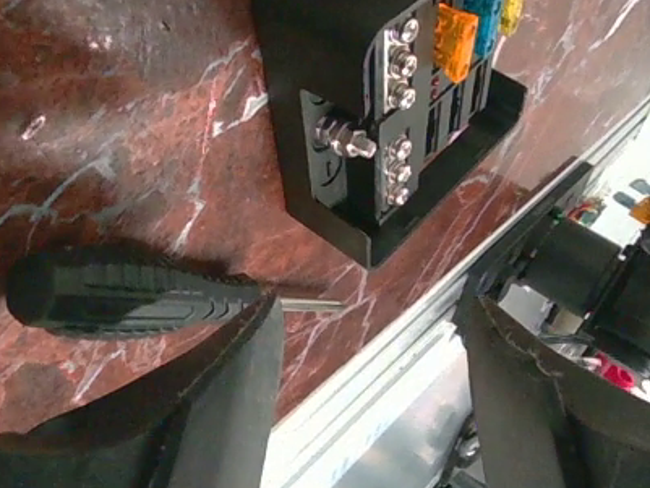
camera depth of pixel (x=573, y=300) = 443 millimeters
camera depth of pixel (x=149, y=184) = 145 millimeters
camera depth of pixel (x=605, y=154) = 586 millimeters
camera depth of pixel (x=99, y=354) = 164 millimeters
